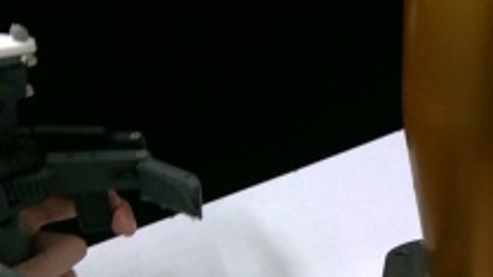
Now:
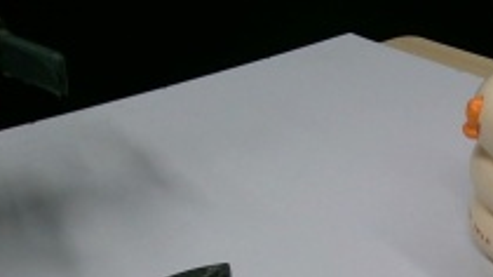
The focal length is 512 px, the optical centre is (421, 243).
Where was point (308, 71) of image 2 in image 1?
hidden
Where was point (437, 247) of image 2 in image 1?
out of view
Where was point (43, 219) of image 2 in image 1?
out of view
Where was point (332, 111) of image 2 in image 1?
hidden
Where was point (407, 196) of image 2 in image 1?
out of view
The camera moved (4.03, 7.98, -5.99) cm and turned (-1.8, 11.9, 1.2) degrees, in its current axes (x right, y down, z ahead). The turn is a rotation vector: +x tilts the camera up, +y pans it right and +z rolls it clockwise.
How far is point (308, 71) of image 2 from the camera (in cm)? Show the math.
Match in image 1: hidden, so can't triangulate
Estimated depth ≈ 56.5 cm
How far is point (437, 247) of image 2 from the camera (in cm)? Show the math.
Match in image 1: out of view, so can't triangulate
Estimated depth ≈ 31.5 cm
